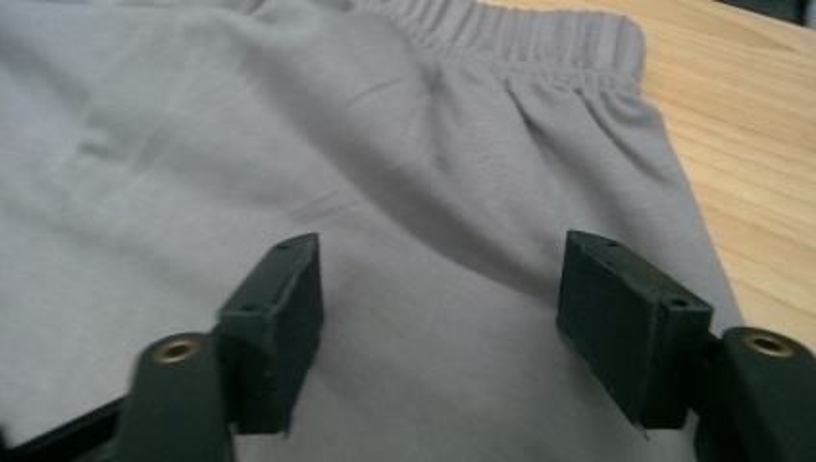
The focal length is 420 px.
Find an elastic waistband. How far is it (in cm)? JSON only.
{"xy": [574, 49], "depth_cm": 16.2}
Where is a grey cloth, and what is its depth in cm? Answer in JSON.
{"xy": [433, 129], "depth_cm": 14.8}
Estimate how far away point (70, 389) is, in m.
0.10
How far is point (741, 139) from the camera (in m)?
0.14
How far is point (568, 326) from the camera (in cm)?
9.4
